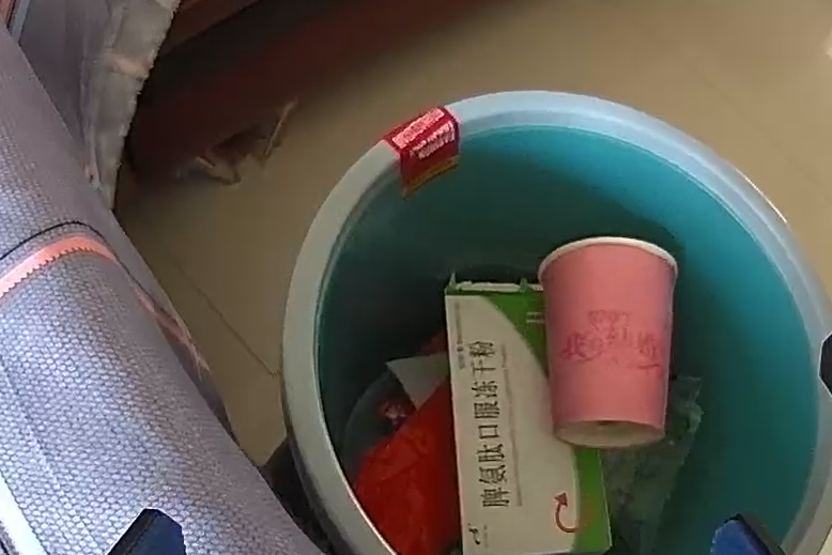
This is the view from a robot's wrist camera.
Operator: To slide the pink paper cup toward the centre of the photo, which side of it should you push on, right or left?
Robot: right
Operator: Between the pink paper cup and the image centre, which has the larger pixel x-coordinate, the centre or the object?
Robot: the object
